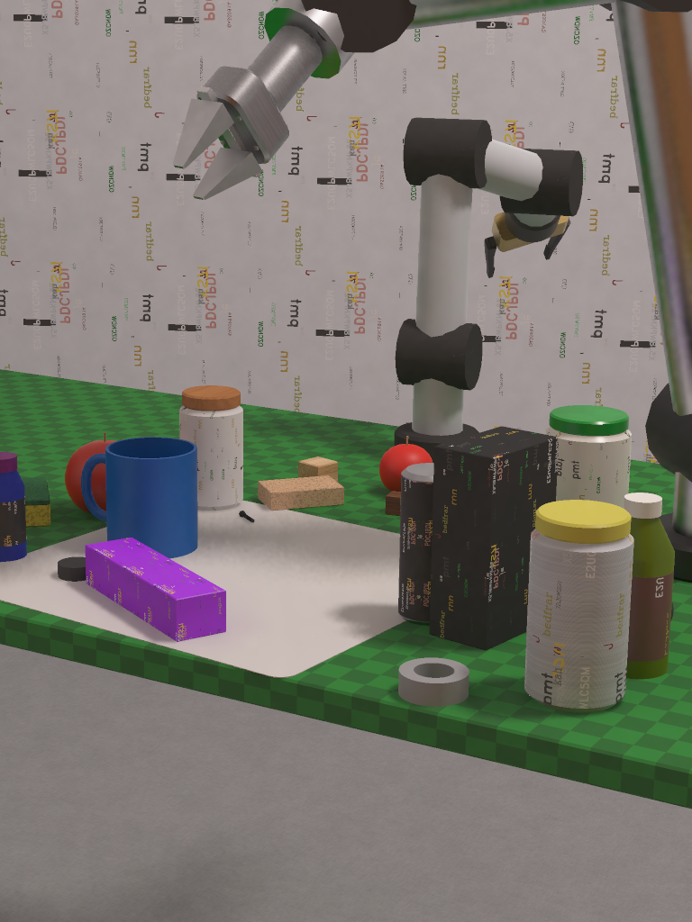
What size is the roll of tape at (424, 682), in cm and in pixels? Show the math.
Physical size ≈ 5.4 cm
Edges: (398, 682), (468, 682)
Apparent size = 468 − 398 = 70 px
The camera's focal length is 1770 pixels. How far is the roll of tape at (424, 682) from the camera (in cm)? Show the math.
Distance from the camera = focal length × physical size / apparent size = 1770 × 5.4 / 70 = 136.5 cm
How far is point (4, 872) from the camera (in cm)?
305.6
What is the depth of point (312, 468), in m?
1.938
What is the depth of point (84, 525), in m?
1.809
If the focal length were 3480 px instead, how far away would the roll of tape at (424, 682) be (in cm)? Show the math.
Distance from the camera = focal length × physical size / apparent size = 3480 × 5.4 / 70 = 268.5 cm
